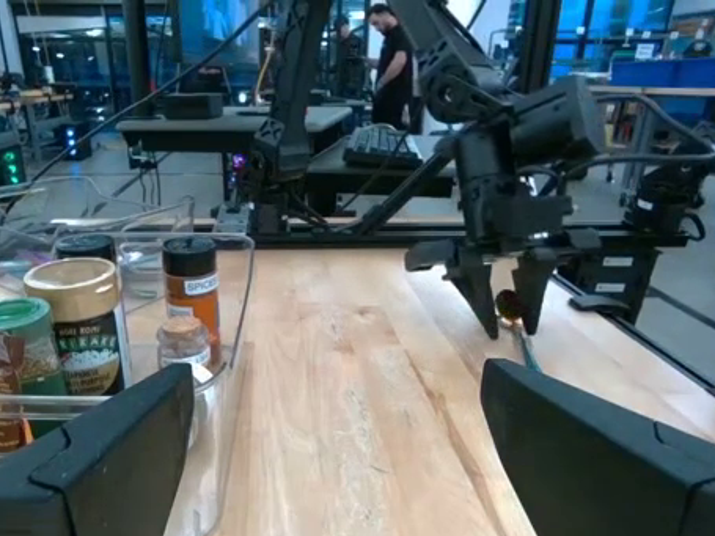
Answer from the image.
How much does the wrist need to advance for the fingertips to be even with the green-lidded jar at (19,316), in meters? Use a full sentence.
The green-lidded jar at (19,316) lies ahead of the gripper tips, along the gripper axis, by 0.165 m.
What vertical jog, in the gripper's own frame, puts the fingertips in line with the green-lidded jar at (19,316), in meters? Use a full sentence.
The gripper's vertical error to the green-lidded jar at (19,316), expressed in its own frame, is 0.057 m down.
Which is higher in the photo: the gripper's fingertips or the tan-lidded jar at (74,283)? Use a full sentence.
The tan-lidded jar at (74,283) is higher in the photo.
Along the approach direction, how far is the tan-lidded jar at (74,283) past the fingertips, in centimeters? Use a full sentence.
Projected onto the approach axis, the distance from the fingertips to the tan-lidded jar at (74,283) comes to 22.1 cm.
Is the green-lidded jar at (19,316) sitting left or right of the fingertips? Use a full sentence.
With the gripper as reference, the green-lidded jar at (19,316) sits to the left.
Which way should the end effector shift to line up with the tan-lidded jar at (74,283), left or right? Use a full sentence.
Horizontally, the tan-lidded jar at (74,283) is offset from the gripper to the left.
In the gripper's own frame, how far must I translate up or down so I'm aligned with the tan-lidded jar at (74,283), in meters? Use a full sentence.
For the arm to point straight at the tan-lidded jar at (74,283), its up/down shift in gripper coordinates is 0.057 m down.
